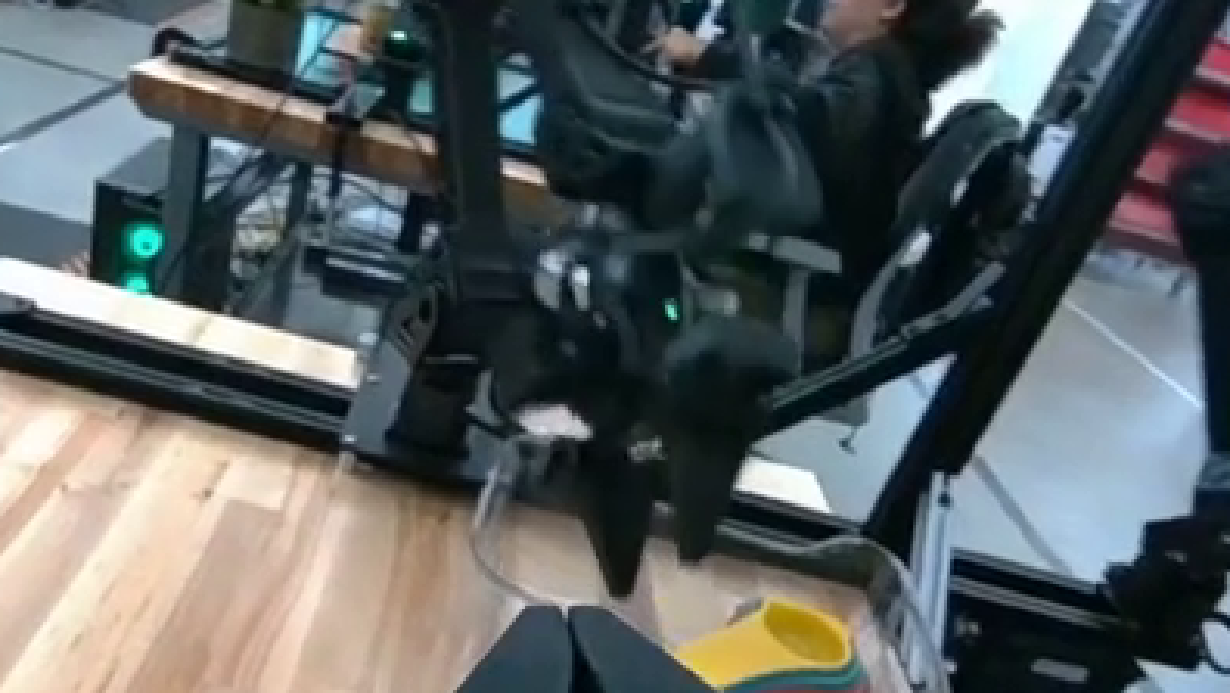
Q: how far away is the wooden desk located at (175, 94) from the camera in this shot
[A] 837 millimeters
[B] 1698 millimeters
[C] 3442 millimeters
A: [B]
